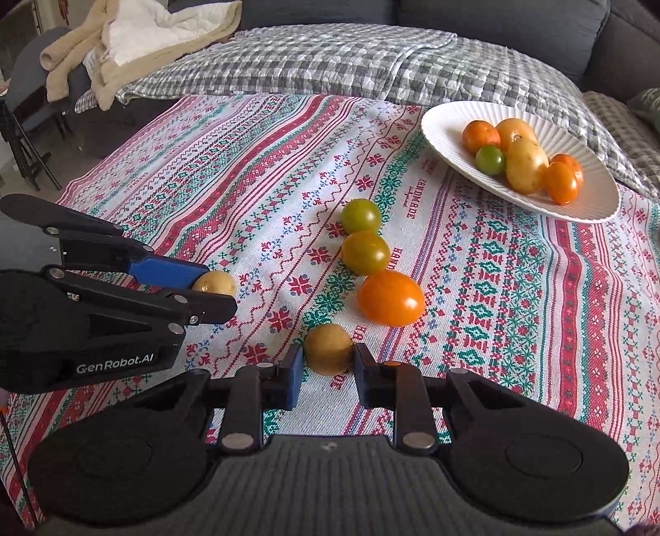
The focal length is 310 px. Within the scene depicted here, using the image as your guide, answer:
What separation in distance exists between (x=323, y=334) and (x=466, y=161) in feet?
0.68

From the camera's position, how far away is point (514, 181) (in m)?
0.22

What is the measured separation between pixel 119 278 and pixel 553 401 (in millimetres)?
310

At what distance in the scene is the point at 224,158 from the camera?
30.4 cm

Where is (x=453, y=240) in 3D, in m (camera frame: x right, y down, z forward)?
(0.091, -0.029, 0.210)

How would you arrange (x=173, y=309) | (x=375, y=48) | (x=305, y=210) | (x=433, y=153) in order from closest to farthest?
(x=173, y=309), (x=305, y=210), (x=433, y=153), (x=375, y=48)

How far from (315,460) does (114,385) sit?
174 millimetres

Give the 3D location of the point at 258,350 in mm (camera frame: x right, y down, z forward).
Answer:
(-40, 41, 171)

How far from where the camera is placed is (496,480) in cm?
4.0

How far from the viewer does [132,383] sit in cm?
15.6

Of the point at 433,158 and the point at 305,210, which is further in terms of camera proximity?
the point at 433,158

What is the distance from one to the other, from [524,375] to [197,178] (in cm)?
32.5

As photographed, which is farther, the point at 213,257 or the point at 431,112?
the point at 431,112

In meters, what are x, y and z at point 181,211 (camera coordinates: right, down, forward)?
(-0.133, -0.062, 0.254)

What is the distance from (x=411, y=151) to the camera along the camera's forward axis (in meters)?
0.28

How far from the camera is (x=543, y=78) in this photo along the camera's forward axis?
378 mm

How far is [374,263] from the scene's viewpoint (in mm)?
187

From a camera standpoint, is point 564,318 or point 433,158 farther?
point 433,158

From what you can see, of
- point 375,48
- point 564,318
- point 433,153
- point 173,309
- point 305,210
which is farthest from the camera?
point 375,48

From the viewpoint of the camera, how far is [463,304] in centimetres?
18.1

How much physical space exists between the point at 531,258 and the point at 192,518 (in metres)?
0.23

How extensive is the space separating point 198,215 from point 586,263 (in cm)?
32.4

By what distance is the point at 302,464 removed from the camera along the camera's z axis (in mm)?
51
